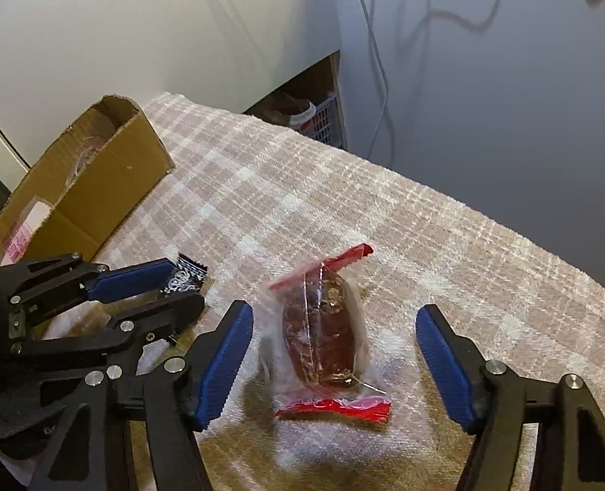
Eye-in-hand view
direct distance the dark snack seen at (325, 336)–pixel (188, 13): 456 mm.
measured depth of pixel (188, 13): 305 mm.
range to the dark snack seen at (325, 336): 106 mm.
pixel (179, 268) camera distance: 170 mm.
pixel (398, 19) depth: 408 mm.
